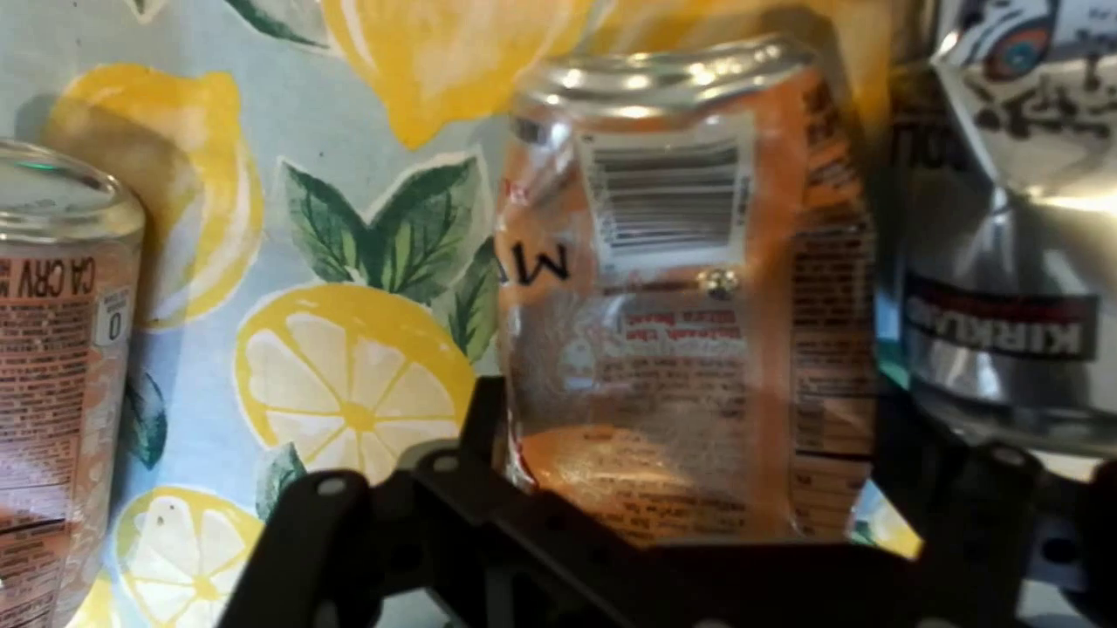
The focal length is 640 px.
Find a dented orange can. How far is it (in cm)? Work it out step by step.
Position in the image: (673, 350)
Edge pixels: (501, 303), (870, 284)
Size in the image = sqrt((870 - 501)^2 + (303 - 284)^2) = 369 px
Real size ≈ 7.7 cm
Depth = focal length * real size / size in the image = 640 * 7.7 / 369 = 13.4 cm
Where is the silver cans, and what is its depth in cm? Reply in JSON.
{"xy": [1030, 235], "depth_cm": 10.6}
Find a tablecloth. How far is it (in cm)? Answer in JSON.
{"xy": [348, 384], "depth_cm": 19.1}
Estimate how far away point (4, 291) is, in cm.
14.2
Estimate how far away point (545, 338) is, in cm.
14.2
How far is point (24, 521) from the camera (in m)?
0.177
